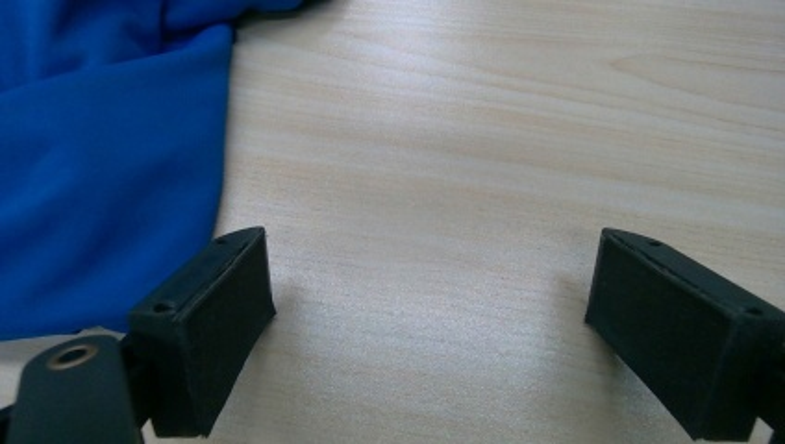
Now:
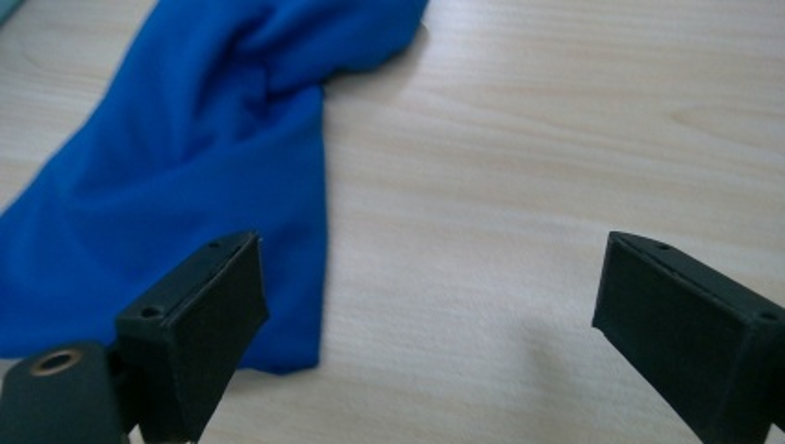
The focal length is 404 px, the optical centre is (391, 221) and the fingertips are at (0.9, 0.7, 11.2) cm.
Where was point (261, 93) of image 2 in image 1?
[155, 22]
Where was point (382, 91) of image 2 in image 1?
[301, 36]
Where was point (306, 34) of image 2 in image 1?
out of view
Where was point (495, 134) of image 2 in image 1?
[422, 79]
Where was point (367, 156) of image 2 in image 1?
[277, 100]
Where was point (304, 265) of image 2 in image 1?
[184, 209]
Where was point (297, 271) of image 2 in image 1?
[174, 214]
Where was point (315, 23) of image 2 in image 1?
out of view
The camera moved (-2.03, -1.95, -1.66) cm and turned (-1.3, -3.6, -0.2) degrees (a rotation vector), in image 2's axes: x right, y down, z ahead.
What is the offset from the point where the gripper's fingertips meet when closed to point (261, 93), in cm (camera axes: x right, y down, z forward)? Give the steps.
Match in image 1: (155, 22)
Lens distortion: small
With the camera's turn undone = (155, 22) rotated by (1.3, 3.6, 0.2) degrees = (186, 17)
Parallax in y = 17 - 93 = -76 px
Pixels from centre = 17 - 221 = -204 px
Depth = (focal length × move down - pixels from centre × move ahead) / parallax = (404 × (-1.95) - (-204) × (-1.66)) / (-76) = (-787.8 - 338.64) / (-76) = -1126.44 / (-76) = 14.8 cm
Right of the camera = (x - centre x) × depth / focal length = (261 - 391) × 14.8 / 404 = -4.8 cm
Down from the camera = (y - centre y) × depth / focal length = (93 - 221) × 14.8 / 404 = -4.7 cm
Offset = (right, down, depth) - fingertips = (-4.8, -4.7, 14.8) - (0.9, 0.7, 11.2) = (-5.7, -5.4, 3.6) cm
Between the fingers? no
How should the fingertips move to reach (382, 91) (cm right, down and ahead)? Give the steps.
Match in image 1: (301, 36)
Lens distortion: small
With the camera's turn undone = (301, 36) rotated by (1.3, 3.6, 0.2) degrees = (327, 27)
Parallax in y = 27 - 91 = -64 px
Pixels from centre = 27 - 221 = -194 px
Depth = (focal length × move down - pixels from centre × move ahead) / parallax = (404 × (-1.95) - (-194) × (-1.66)) / (-64) = (-787.8 - 322.04) / (-64) = -1109.84 / (-64) = 17.3 cm
Right of the camera = (x - centre x) × depth / focal length = (382 - 391) × 17.3 / 404 = -0.4 cm
Down from the camera = (y - centre y) × depth / focal length = (91 - 221) × 17.3 / 404 = -5.6 cm
Offset = (right, down, depth) - fingertips = (-0.4, -5.6, 17.3) - (0.9, 0.7, 11.2) = (-1.3, -6.3, 6.1) cm
Between the fingers? no
